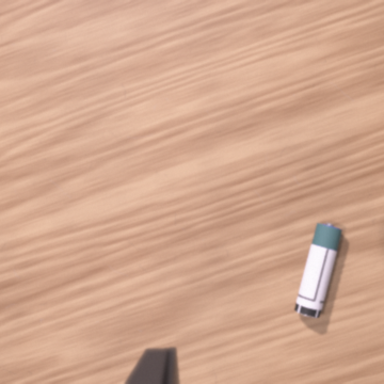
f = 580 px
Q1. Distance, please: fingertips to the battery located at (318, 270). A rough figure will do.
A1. 0.20 meters in a straight line.

